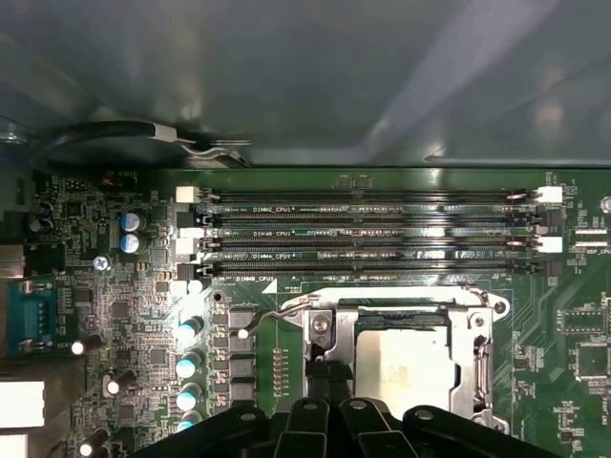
Q: Can you tell how far the surface at (493, 222) is from the camera?
A: approximately 169 millimeters
Q: How far from the camera would you say the surface at (250, 138) is?
A: approximately 139 millimeters
Q: Which has the lower depth value, the surface at (389, 414) or the green motherboard at (133, 315)?
A: the surface at (389, 414)
Q: Tell me how far into the scene the surface at (570, 284) sits, measured from the camera.
A: approximately 174 millimeters
Q: how far away is the surface at (87, 270) from the camera in this shot
A: approximately 166 millimeters
Q: In this picture, how far from the camera is the surface at (540, 294)?
A: approximately 173 millimeters
Q: What's the distance to the surface at (285, 150) from the camera position?
A: approximately 156 millimeters
